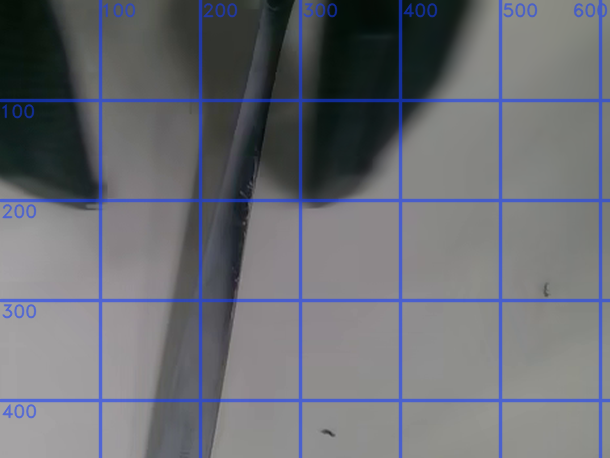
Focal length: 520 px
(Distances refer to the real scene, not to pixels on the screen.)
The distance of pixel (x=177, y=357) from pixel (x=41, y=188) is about 5 cm.
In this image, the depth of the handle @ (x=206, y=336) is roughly 11 cm.
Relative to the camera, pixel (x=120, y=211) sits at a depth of 10 cm.
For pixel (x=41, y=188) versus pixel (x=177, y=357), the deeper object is pixel (x=177, y=357).
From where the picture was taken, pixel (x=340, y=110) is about 7 cm away.
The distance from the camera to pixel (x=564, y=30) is 10 cm.
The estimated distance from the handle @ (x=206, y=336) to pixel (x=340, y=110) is 6 cm.
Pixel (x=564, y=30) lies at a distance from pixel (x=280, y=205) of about 7 cm.
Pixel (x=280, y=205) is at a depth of 10 cm.
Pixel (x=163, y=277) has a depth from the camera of 11 cm.
